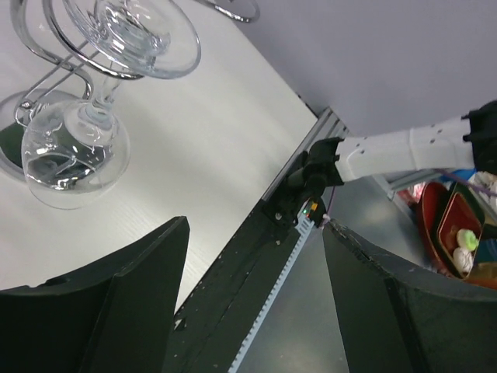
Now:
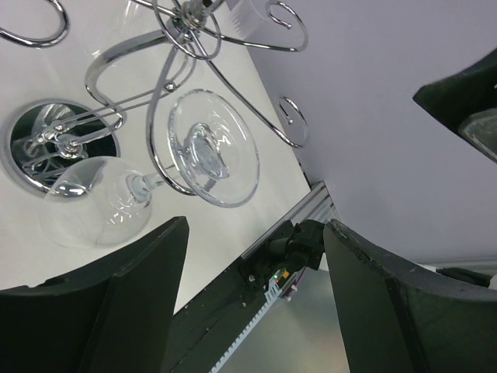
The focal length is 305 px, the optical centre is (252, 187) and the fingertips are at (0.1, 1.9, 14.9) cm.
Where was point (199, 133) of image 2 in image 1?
[113, 16]
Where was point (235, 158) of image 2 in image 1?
[162, 27]
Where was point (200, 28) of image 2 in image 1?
out of view
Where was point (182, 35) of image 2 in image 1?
out of view
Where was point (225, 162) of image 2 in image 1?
[154, 33]
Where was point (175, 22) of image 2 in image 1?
out of view
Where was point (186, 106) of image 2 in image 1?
out of view
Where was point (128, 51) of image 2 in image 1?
out of view
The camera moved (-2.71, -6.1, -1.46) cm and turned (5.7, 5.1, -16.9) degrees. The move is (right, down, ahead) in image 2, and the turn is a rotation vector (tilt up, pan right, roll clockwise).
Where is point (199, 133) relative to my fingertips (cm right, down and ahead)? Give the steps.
Same point in image 1: (113, 16)
Lens distortion: small
Without the rotation = (113, 16) rotated by (-5.7, -5.1, 16.9) degrees = (139, 13)
Shift in y = 13 - 133 = -120 px
Pixels from centre = 13 - 187 = -174 px
Depth = (focal length * move down - pixels from centre * move ahead) / shift = (305 * (-6.1) - (-174) * (-1.46)) / (-120) = (-1860.5 - 254.04) / (-120) = -2114.54 / (-120) = 17.6 cm
Right of the camera = (x - centre x) * depth / focal length = (199 - 252) * 17.6 / 305 = -3.1 cm
Down from the camera = (y - centre y) * depth / focal length = (133 - 187) * 17.6 / 305 = -3.1 cm
Offset = (right, down, depth) - fingertips = (-3.1, -3.1, 17.6) - (0.1, 1.9, 14.9) = (-3.2, -5.0, 2.7) cm
Would closing now pinch that exact spot? no
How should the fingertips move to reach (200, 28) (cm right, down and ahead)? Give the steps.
Same point in image 1: out of view, so can't triangulate
Estimated depth: about 20.8 cm
Right of the camera = (x - centre x) * depth / focal length = (200 - 252) * 20.8 / 305 = -3.5 cm
Down from the camera = (y - centre y) * depth / focal length = (28 - 187) * 20.8 / 305 = -10.8 cm
Offset = (right, down, depth) - fingertips = (-3.5, -10.8, 20.8) - (0.1, 1.9, 14.9) = (-3.6, -12.7, 5.9) cm
Would closing now pinch that exact spot? no
